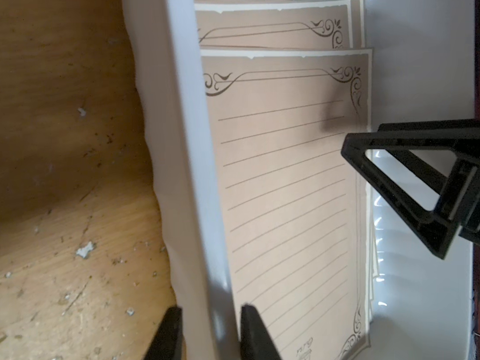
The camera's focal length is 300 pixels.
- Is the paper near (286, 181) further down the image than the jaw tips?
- no
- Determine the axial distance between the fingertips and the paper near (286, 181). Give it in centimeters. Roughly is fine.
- 10 cm
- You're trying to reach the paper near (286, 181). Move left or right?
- right
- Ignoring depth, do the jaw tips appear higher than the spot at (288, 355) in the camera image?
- yes
